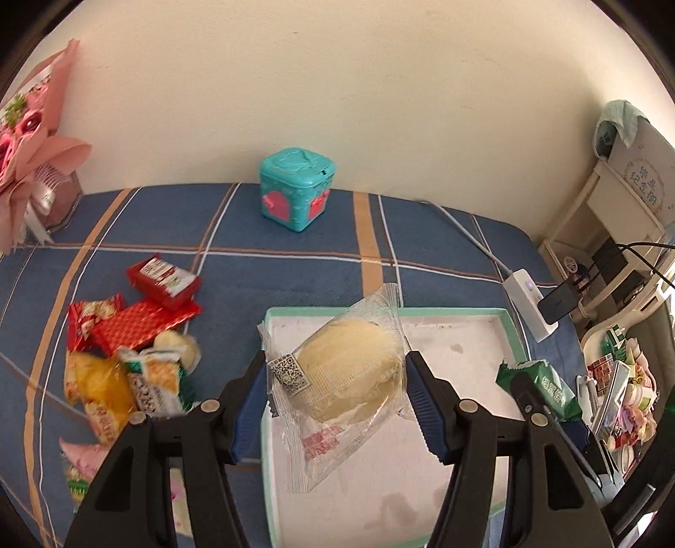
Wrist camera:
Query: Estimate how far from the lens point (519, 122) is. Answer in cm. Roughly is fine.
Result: 29 cm
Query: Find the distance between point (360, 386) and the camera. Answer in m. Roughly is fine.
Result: 0.11 m
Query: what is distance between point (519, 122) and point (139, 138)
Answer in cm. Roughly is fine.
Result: 64 cm
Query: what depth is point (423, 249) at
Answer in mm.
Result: 356 mm
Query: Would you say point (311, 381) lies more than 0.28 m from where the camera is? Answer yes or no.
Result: no
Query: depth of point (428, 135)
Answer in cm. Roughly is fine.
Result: 34 cm
